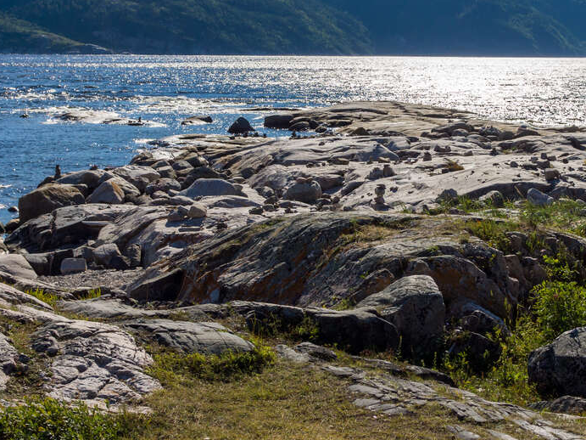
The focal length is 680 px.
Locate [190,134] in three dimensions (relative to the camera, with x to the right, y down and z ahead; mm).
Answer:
(-6923, -5904, 48592)

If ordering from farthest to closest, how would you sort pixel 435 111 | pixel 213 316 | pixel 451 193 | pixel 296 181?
pixel 435 111 → pixel 296 181 → pixel 451 193 → pixel 213 316

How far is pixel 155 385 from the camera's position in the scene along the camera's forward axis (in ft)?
20.5

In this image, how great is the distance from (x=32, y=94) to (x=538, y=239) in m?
79.1

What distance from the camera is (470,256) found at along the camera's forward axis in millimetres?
9371

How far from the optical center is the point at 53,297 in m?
9.21

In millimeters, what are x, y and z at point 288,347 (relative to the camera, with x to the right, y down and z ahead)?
(-28, 1372, 7483)

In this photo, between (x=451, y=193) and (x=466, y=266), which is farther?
(x=451, y=193)

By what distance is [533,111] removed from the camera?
66626mm

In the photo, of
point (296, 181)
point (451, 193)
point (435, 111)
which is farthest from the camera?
point (435, 111)

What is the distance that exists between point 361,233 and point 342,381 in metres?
4.25

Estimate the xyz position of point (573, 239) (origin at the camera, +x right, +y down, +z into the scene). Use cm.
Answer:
(451, 31, 1051)

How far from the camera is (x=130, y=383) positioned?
6.20 m

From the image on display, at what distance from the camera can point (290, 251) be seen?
10720 millimetres

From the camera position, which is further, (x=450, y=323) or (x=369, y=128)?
(x=369, y=128)

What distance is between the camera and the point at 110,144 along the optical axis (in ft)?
149

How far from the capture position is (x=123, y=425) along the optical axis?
5.35 m

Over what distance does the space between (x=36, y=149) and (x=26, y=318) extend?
123 ft

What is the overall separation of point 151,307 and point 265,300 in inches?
64.1

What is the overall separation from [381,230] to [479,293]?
7.08ft

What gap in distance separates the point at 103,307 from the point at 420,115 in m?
46.0

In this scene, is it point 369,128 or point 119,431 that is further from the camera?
point 369,128

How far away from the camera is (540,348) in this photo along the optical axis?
7.29 m
